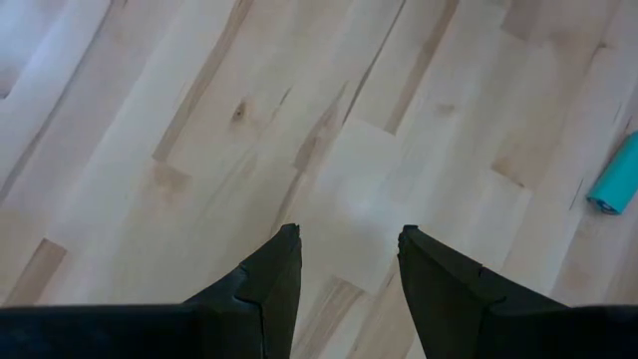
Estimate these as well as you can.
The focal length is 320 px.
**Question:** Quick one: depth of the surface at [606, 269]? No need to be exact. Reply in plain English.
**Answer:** 27 cm, roughly.

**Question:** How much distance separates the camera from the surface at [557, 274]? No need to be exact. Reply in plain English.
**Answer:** Roughly 27 cm from the viewpoint.

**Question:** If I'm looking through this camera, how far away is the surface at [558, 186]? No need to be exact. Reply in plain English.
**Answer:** Close to 28 cm.

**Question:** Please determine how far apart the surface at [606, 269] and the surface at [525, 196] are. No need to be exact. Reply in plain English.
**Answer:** 9 cm

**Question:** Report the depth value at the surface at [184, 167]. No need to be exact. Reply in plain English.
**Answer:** Estimated at 27 cm.

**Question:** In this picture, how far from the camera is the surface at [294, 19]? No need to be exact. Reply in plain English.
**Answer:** I'd say 29 cm.

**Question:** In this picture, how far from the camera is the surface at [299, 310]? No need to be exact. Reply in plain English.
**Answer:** I'd estimate 26 cm.

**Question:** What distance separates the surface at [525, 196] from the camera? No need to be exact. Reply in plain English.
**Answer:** Its depth is about 28 cm.

